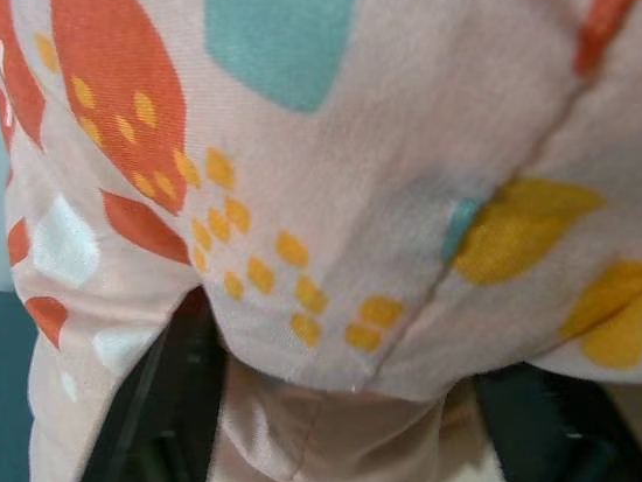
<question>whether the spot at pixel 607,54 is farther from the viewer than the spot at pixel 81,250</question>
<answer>No.</answer>
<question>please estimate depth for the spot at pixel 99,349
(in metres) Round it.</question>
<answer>0.12</answer>
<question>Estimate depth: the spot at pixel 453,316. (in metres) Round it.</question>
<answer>0.06</answer>
